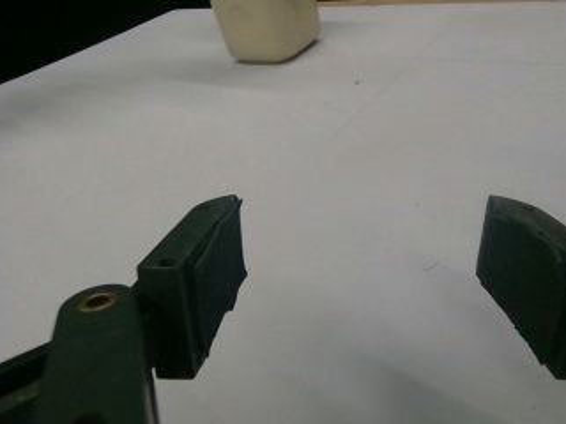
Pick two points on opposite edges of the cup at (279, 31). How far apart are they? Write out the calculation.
Real size ≈ 9.5 cm
Opposite edges: (221, 31), (319, 31)
Apparent size = 319 - 221 = 98 px
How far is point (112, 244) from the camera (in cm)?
20.7
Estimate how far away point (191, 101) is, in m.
0.339
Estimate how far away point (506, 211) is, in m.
0.091
